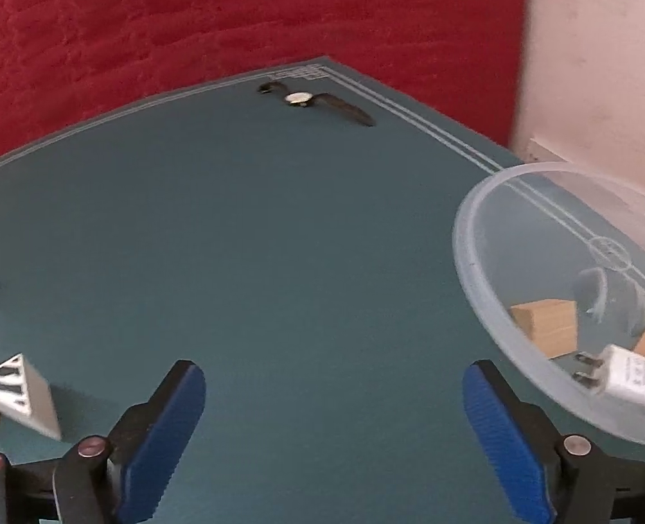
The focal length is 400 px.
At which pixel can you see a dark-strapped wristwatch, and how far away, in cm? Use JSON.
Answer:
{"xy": [311, 101], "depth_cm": 42.6}

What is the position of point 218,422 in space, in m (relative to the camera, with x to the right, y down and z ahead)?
(-0.048, 0.073, 0.168)

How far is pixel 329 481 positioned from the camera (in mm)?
146

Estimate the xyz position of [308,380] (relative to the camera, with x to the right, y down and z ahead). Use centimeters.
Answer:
(-0.7, 5.6, 18.4)

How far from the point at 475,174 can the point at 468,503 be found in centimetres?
25.9

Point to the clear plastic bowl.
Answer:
(470,250)

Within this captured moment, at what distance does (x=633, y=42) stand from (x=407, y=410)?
0.797 m

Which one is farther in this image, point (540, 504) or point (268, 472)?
point (268, 472)

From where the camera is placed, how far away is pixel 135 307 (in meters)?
0.222

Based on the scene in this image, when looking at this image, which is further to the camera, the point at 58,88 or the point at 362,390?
the point at 58,88

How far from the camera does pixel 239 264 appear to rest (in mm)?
245

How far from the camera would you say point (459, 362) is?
185 millimetres

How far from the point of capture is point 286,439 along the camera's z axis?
0.162 meters

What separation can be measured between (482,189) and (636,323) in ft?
0.437

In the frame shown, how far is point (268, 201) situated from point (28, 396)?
0.211 metres

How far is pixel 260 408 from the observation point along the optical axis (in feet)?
0.568

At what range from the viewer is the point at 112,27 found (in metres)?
0.430

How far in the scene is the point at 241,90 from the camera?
482mm

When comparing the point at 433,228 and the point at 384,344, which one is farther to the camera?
the point at 433,228
